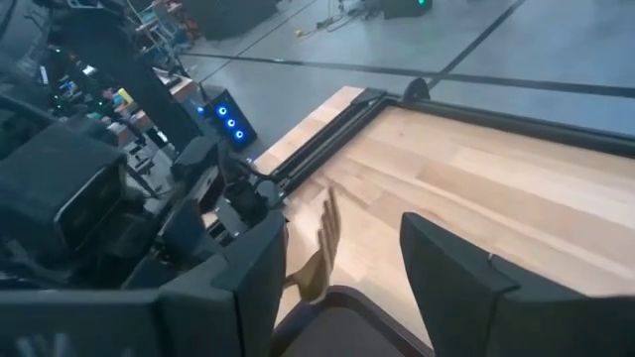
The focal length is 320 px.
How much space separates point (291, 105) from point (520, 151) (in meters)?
2.530

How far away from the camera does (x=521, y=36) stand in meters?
2.180

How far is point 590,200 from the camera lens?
0.380 meters

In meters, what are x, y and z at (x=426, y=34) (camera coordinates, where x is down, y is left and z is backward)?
(-1.263, -0.949, -2.776)

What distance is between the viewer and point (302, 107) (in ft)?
9.038

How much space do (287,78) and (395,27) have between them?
1.196m

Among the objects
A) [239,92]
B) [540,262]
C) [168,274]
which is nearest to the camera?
[168,274]

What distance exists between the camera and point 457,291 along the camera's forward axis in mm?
73

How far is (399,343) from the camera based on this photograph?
0.351m

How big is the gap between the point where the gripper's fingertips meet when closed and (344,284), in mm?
357

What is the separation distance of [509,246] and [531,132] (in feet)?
0.657

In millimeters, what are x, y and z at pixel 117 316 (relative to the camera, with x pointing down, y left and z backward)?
(15, 22, -35)

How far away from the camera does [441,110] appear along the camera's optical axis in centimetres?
60.1

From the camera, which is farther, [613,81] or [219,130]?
[219,130]

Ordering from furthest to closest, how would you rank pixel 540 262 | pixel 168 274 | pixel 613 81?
pixel 613 81
pixel 540 262
pixel 168 274

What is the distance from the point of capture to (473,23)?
2.566m

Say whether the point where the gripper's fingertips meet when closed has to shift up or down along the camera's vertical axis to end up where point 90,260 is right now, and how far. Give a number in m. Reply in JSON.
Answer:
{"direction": "down", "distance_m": 0.023}

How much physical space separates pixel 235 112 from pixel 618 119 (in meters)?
2.303

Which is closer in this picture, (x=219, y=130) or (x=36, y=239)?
(x=36, y=239)

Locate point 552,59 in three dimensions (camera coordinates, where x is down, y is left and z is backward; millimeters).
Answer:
(-705, -1388, -1875)

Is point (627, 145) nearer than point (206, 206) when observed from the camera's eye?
No

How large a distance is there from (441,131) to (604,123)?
1.395 m

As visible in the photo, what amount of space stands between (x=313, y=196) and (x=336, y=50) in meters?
3.092

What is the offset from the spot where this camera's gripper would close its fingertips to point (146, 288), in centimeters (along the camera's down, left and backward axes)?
(3.8, 10.0, -5.8)

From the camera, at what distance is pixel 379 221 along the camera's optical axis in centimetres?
49.5

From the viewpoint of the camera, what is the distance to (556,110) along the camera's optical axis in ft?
5.264

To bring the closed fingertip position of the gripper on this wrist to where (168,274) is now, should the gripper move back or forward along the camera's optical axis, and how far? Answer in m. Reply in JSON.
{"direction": "forward", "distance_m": 0.067}
